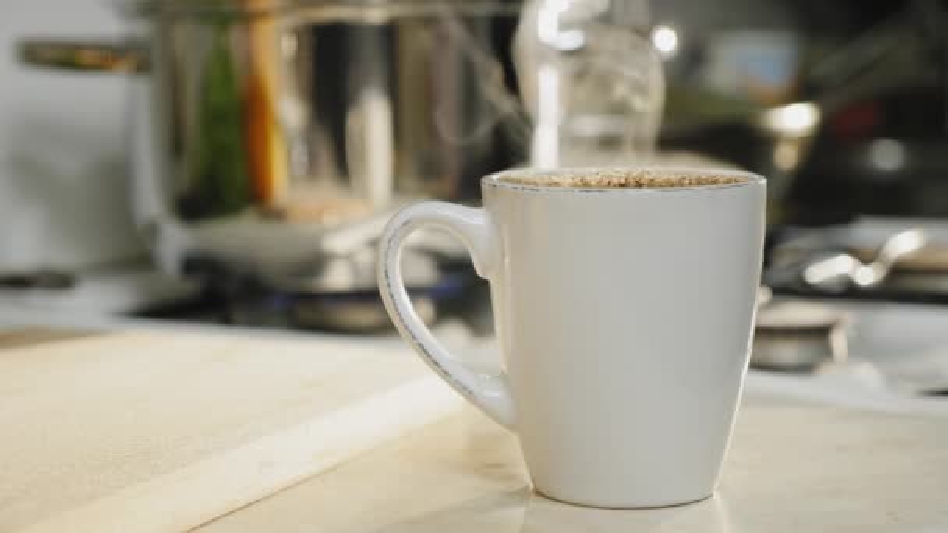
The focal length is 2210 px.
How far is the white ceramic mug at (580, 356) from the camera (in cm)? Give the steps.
Endpoints: (378, 286), (760, 286)
True size ~ 12.0 cm
Size in the image = 760 - 378 = 382 px
Distance = focal length * true size / size in the image = 2210 * 12.0 / 382 = 69.4 cm
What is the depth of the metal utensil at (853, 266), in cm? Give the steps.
Endpoints: (805, 283), (926, 241)
True size ~ 7.1 cm
Size in the image = sqrt((926 - 805)**2 + (283 - 241)**2) = 128 px
Distance = focal length * true size / size in the image = 2210 * 7.1 / 128 = 122.6 cm
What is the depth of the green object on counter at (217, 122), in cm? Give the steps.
Endpoints: (218, 29), (218, 215)
True size ~ 9.2 cm
Size in the image = 215 - 29 = 186 px
Distance = focal length * true size / size in the image = 2210 * 9.2 / 186 = 109.3 cm
